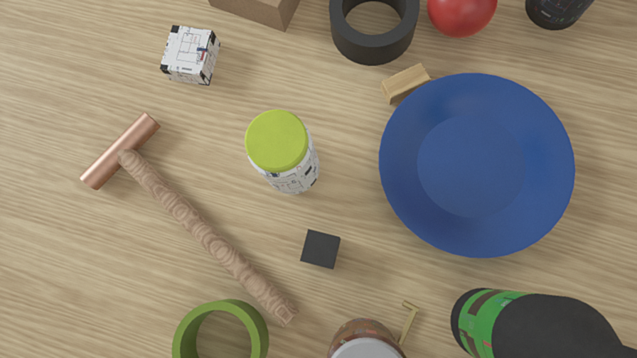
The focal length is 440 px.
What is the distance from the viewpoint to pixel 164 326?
1.674 ft

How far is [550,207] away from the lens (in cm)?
48.6

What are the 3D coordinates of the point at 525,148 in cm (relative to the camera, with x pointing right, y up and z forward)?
(24.2, 3.5, 51.4)

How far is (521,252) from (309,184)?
251mm

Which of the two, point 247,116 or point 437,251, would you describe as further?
point 247,116

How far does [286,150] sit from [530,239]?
0.28 m

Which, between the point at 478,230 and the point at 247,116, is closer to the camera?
the point at 478,230

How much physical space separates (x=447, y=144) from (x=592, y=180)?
0.17 m

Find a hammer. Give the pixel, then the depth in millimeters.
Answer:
(184, 214), 510 millimeters

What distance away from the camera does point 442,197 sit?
0.51 meters

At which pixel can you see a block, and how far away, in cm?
(404, 83), 52.3 cm

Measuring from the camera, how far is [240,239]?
524 mm

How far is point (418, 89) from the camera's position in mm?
522

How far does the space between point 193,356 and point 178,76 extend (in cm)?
33.6

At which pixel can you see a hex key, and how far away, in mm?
(408, 322), 484 mm

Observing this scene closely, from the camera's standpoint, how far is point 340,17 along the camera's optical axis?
52.2 cm

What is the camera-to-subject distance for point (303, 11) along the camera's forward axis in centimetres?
58.2

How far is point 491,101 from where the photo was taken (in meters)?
0.52

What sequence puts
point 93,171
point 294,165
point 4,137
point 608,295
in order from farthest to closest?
point 4,137, point 93,171, point 608,295, point 294,165

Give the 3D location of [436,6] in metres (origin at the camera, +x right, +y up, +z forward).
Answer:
(0.136, 0.199, 0.507)
